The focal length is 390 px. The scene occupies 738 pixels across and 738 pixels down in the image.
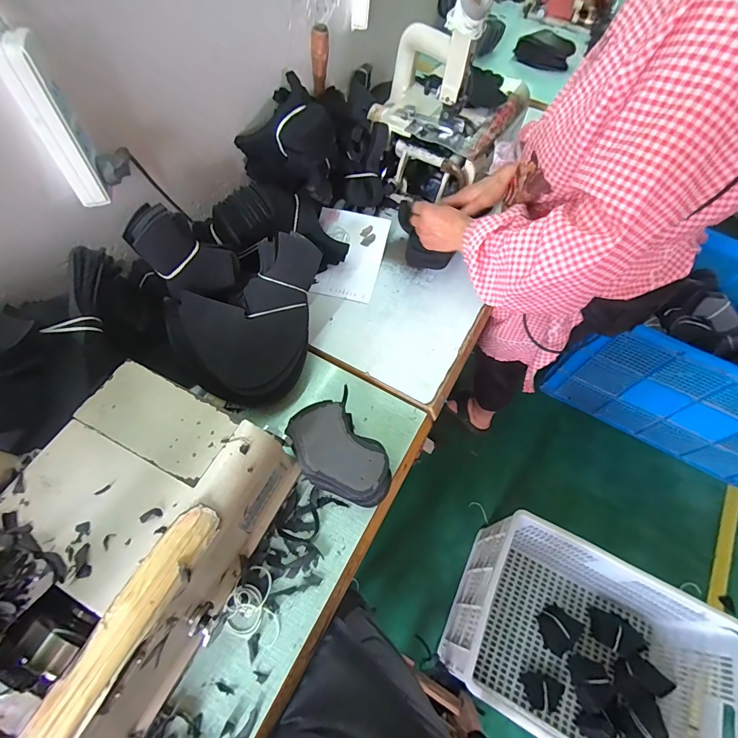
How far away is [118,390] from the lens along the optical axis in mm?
464

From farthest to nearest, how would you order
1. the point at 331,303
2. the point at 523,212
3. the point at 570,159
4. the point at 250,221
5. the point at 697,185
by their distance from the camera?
the point at 331,303 → the point at 250,221 → the point at 523,212 → the point at 570,159 → the point at 697,185

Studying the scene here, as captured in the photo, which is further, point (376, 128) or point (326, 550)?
point (376, 128)

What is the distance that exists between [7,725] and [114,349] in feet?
1.268

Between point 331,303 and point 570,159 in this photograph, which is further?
point 331,303

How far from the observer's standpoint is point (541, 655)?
41.34 inches

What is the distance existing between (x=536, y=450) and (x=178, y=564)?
1245 millimetres

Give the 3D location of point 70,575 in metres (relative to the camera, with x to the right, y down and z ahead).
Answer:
(-0.284, 0.197, 0.368)

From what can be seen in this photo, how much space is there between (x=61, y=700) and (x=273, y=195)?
0.774 meters

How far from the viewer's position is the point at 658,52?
1.225 feet

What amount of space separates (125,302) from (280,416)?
27.3cm

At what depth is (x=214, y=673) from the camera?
1.462ft

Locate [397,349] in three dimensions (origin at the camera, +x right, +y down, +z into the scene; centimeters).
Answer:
(4.9, -3.3, 67.1)

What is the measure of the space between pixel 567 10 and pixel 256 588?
5.724ft

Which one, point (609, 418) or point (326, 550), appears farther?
point (609, 418)

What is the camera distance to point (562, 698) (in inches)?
39.62

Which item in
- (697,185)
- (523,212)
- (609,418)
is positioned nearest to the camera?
(697,185)

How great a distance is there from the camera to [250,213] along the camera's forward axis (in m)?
0.605

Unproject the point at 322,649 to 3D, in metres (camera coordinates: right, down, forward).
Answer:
(-0.060, 0.358, 0.493)

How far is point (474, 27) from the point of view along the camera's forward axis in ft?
1.981

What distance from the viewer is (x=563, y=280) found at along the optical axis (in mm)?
479

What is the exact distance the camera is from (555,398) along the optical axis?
1.441 metres

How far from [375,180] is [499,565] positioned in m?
0.900
